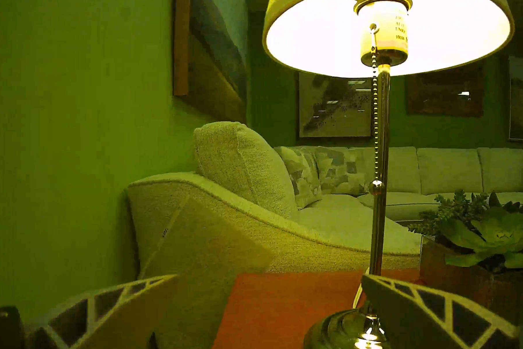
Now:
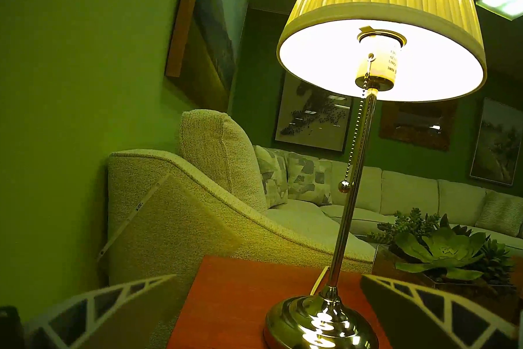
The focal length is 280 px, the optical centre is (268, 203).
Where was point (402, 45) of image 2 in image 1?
[408, 7]
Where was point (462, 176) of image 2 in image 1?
[502, 140]
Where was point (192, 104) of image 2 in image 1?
[208, 119]
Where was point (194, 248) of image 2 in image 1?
[226, 267]
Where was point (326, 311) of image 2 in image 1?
[370, 330]
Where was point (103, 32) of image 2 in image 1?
[97, 66]
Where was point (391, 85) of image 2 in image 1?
[404, 56]
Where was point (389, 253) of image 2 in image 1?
[437, 245]
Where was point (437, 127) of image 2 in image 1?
[466, 93]
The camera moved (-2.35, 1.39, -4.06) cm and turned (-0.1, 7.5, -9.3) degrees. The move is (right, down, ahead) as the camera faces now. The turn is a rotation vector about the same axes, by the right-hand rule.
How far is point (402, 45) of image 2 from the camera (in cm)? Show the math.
In image 1: (408, 7)
Lens distortion: too large to triangulate
Depth ≈ 29.9 cm
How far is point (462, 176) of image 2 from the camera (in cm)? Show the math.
In image 1: (502, 140)
Lens distortion: too large to triangulate
Depth ≈ 316.0 cm
